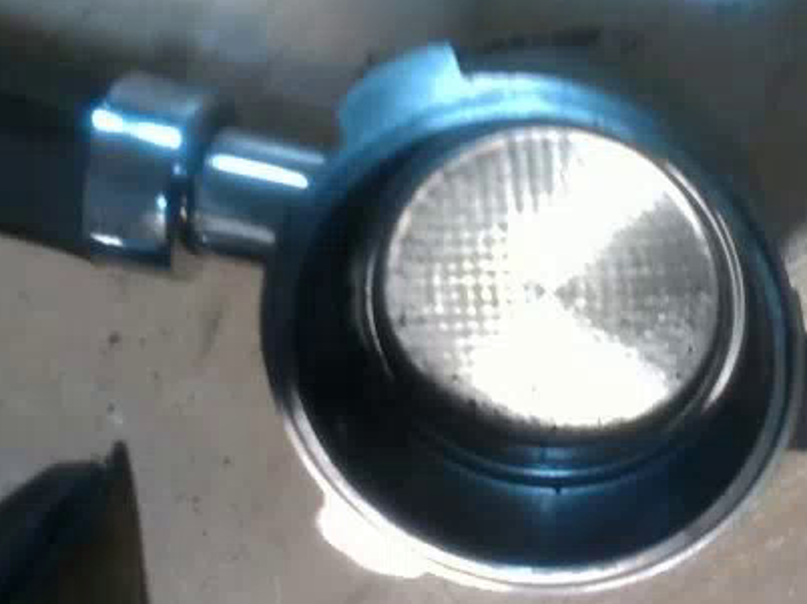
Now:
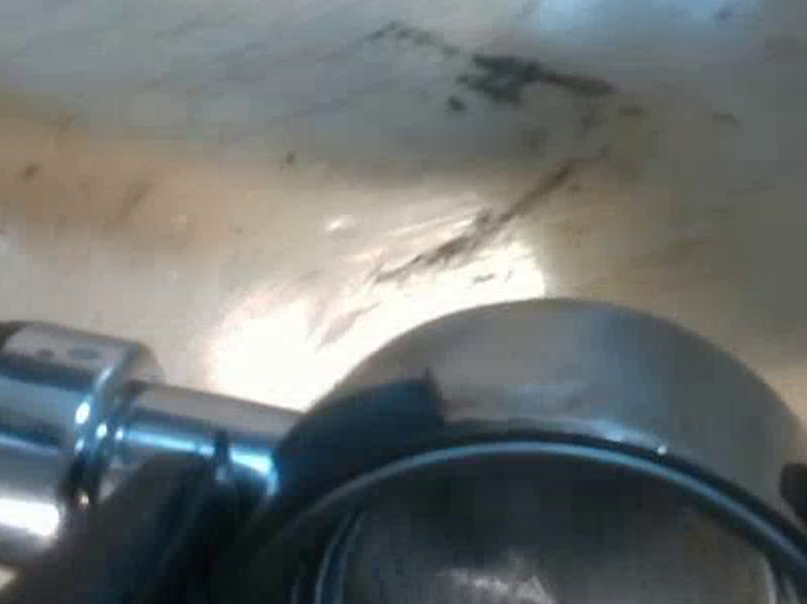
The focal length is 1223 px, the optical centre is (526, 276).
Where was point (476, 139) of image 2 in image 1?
hidden
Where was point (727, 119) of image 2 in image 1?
[728, 12]
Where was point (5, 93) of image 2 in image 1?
[57, 281]
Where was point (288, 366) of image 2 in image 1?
hidden
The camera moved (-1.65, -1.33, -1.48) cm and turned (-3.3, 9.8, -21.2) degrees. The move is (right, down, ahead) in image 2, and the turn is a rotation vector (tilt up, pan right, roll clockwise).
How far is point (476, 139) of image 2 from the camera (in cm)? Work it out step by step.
Same point in image 1: hidden, so can't triangulate
Depth ≈ 17.7 cm
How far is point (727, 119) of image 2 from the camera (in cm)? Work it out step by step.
Same point in image 1: (728, 12)
Lens distortion: small
Corrected for the turn = (728, 12) rotated by (3.3, -9.8, 21.2) degrees = (617, -3)
Disparity in y = -3 − 119 = -122 px
Pixels from centre = -3 − 276 = -279 px
Depth = (focal length × move down − pixels from centre × move ahead) ÷ disparity = (1223 × (-1.33) − (-279) × (-1.48)) ÷ (-122) = (-1626.59 − 412.92) ÷ (-122) = -2039.51 ÷ (-122) = 16.7 cm
